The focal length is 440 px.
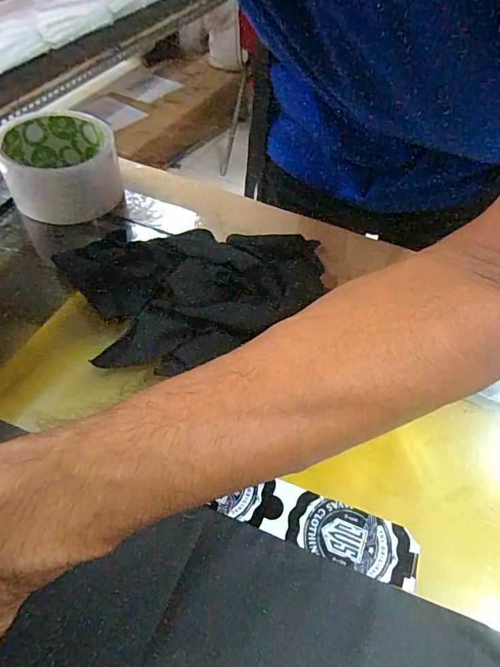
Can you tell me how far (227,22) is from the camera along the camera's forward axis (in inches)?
90.98

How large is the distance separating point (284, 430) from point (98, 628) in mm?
125

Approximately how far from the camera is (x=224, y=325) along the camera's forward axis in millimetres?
288

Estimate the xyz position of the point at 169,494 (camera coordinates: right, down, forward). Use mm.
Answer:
(-31, 62, 167)

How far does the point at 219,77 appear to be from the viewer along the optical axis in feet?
7.479

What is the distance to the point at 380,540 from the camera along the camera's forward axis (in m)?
0.226

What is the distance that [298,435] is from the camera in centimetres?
17.5

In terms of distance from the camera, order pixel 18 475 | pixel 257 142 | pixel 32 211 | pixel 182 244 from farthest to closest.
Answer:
pixel 257 142 > pixel 32 211 > pixel 182 244 > pixel 18 475

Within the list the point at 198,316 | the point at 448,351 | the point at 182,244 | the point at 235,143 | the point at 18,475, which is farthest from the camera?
the point at 235,143

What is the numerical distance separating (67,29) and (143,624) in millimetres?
1663

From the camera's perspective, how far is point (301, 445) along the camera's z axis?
17.6 cm

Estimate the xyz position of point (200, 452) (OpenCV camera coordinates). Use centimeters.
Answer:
(-1.9, 4.6, 16.7)

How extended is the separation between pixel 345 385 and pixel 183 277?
0.568 feet

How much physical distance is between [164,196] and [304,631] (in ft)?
1.164

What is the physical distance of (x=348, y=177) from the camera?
506 millimetres

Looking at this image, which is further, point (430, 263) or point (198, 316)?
point (198, 316)

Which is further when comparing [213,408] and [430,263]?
[430,263]

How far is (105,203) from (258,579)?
313 mm

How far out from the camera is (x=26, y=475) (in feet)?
0.516

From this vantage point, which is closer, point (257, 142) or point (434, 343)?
point (434, 343)

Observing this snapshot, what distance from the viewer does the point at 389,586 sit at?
213 millimetres

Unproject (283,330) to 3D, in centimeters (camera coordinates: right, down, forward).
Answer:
(1.5, -0.1, 19.6)

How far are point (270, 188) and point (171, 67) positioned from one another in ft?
6.740
